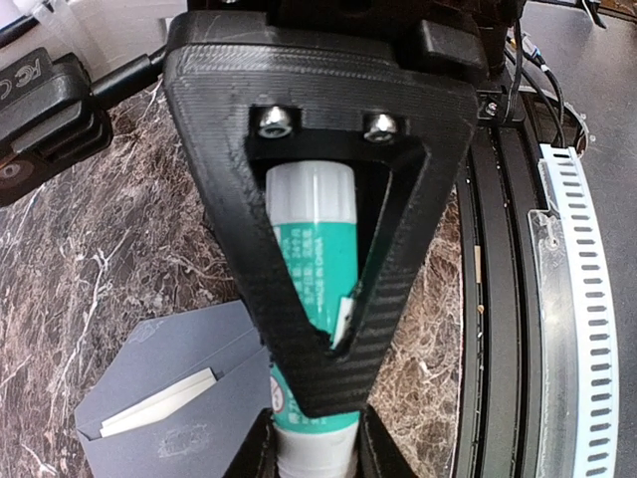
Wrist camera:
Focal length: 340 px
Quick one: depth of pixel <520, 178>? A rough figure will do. 10 inches
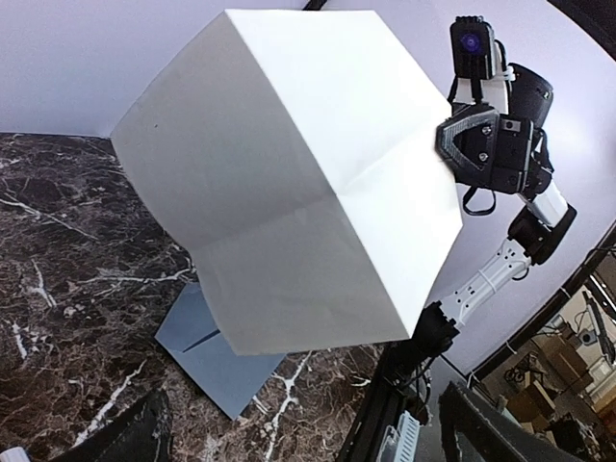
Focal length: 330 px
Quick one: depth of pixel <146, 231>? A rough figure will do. 19 inches
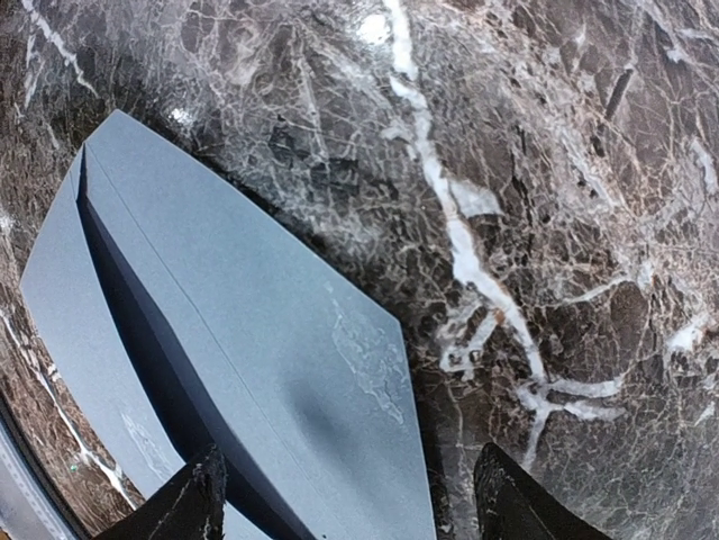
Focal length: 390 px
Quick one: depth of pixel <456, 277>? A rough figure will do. 4 inches
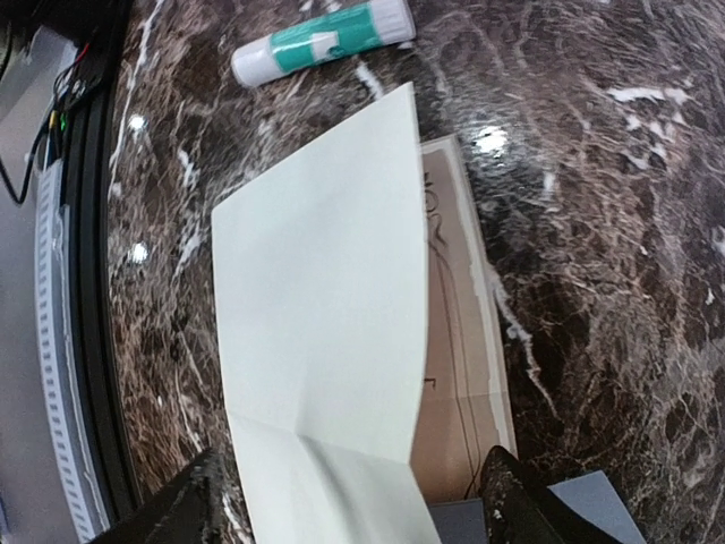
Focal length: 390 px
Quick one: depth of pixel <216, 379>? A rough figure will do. 7 inches
